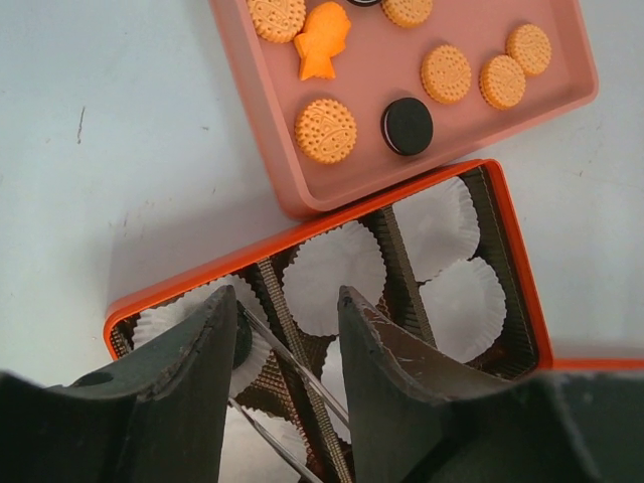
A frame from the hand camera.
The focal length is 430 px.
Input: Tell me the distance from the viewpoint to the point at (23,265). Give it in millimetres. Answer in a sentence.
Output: Looking through the camera, the point at (23,265) is about 263 millimetres away.
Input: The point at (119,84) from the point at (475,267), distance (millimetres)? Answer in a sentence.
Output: A straight line from the point at (119,84) to the point at (475,267) would be 326 millimetres long.
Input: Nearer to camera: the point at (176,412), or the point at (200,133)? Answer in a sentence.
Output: Between the point at (200,133) and the point at (176,412), the nearer to the camera turns out to be the point at (176,412).
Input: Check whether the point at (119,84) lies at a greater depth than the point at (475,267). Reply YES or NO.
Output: NO
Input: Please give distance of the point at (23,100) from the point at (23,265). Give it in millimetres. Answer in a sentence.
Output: In the real scene, the point at (23,100) and the point at (23,265) are separated by 106 millimetres, point to point.
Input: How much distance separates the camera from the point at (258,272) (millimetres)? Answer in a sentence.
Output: The point at (258,272) appears at a camera distance of 291 millimetres.
